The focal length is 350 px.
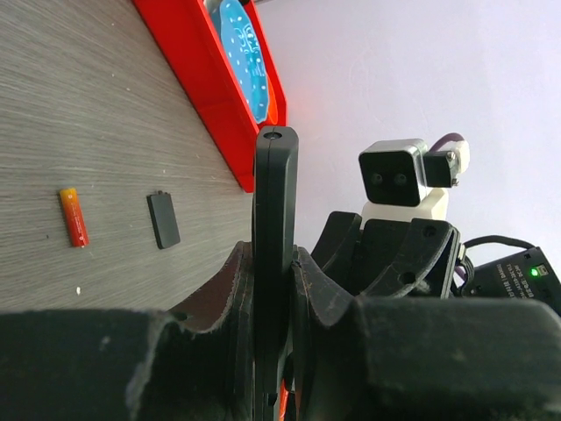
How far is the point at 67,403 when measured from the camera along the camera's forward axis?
0.094 feet

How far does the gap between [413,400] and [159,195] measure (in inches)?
14.23

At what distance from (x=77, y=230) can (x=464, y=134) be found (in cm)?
71.4

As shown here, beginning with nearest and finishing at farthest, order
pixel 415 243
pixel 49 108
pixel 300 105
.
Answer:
pixel 415 243 → pixel 49 108 → pixel 300 105

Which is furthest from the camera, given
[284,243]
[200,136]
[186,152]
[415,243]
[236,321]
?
[200,136]

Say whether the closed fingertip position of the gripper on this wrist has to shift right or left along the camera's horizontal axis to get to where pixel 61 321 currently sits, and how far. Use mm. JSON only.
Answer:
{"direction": "left", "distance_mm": 18}

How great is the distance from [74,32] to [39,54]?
0.051 m

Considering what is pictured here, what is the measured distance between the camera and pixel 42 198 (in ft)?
0.752

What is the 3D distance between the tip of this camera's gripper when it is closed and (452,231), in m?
0.103

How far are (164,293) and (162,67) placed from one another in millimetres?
271

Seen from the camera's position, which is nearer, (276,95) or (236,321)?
(236,321)

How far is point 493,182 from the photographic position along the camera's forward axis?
0.692 meters

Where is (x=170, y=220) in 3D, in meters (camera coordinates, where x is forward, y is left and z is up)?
(0.372, 0.120, -0.009)

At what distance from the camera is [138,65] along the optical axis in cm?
36.7

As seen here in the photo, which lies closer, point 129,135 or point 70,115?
point 70,115

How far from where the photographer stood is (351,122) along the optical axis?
751 millimetres

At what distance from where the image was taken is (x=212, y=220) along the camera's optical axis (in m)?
0.485

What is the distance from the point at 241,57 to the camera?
1.889 feet

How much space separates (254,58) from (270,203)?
59.0 cm

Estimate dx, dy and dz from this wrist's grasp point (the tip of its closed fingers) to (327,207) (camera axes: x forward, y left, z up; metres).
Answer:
(0.620, -0.106, 0.029)

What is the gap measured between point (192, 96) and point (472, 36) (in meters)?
0.587

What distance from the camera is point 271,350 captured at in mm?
118

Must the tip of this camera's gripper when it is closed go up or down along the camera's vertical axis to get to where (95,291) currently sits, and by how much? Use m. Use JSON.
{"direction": "down", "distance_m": 0.042}

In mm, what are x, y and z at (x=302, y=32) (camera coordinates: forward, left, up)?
(766, -48, 402)

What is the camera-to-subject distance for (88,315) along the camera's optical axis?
0.034 meters

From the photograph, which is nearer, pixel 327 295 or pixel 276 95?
pixel 327 295

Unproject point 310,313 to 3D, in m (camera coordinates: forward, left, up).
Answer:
(0.076, -0.006, -0.022)
